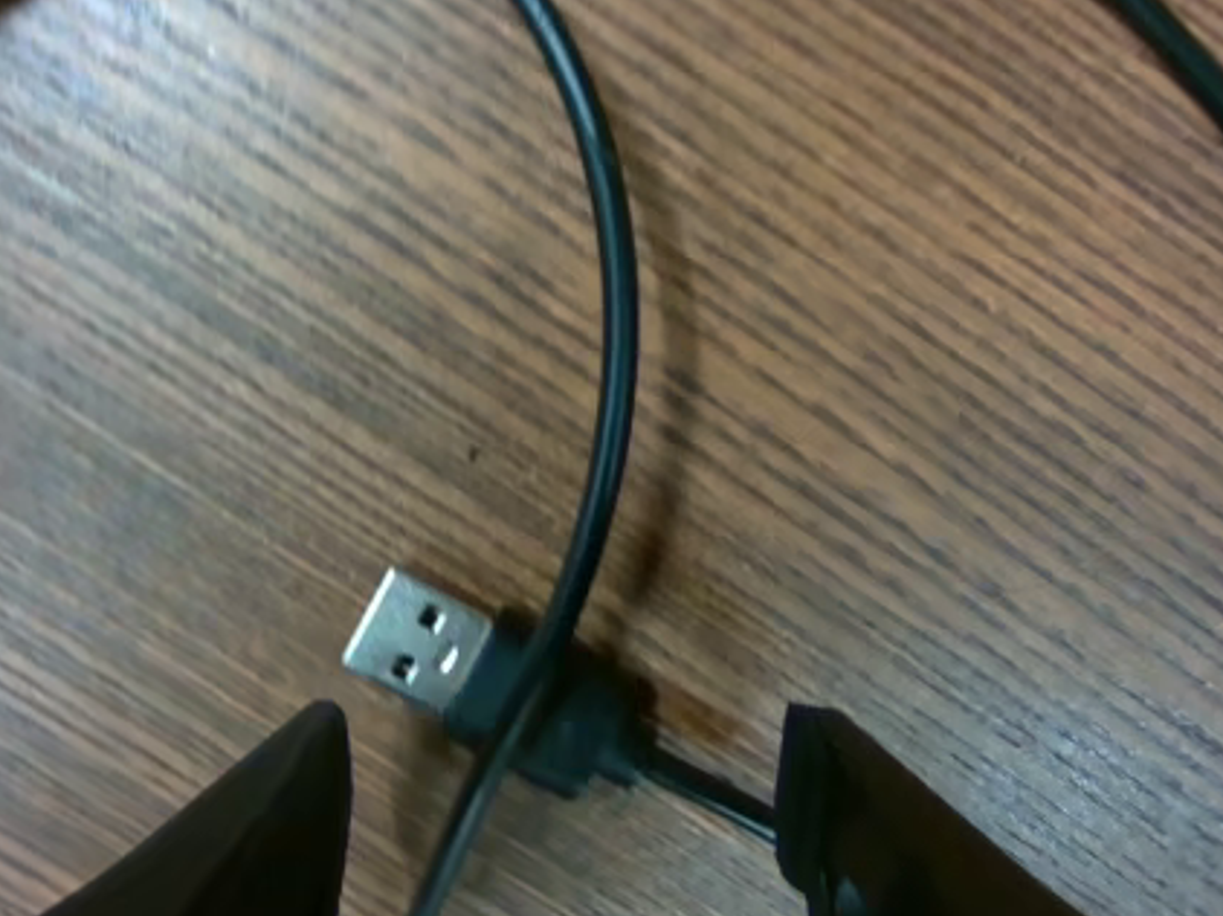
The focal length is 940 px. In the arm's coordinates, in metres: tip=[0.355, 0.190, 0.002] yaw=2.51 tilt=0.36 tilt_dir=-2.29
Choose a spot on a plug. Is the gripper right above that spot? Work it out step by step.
Plug: pixel (444, 653)
Spot straight below the gripper: (575, 719)
Offset right in the picture ≈ -0.016 m
Offset up in the picture ≈ 0.006 m
Picture right, in the arm's axes = (cos(yaw), sin(yaw)) = (cos(2.51), sin(2.51)) = (-0.807, 0.590)
Picture up, in the arm's axes = (-sin(yaw), cos(yaw)) = (-0.590, -0.807)
Move = offset right * picture right + offset up * picture up = -0.016 * (-0.807, 0.590) + 0.006 * (-0.590, -0.807) = (0.009, -0.014) m
New position = tip + move = (0.355, 0.190) + (0.009, -0.014) = (0.364, 0.176) m
Distance to move = sqrt(0.009^2 + (-0.014)^2) = 0.017 m
Lined up (within 0.02 m)? 0.017 < 0.02, so yes
